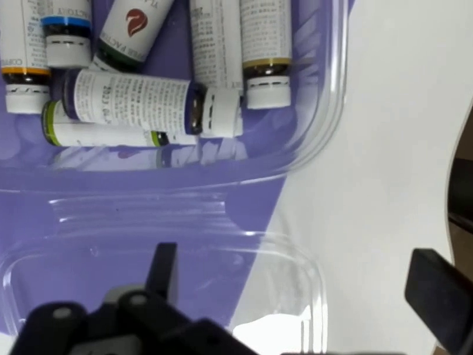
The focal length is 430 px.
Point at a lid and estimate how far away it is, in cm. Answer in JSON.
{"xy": [268, 89], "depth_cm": 20.8}
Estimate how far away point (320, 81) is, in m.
0.225
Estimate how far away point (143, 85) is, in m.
0.192
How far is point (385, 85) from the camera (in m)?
0.222
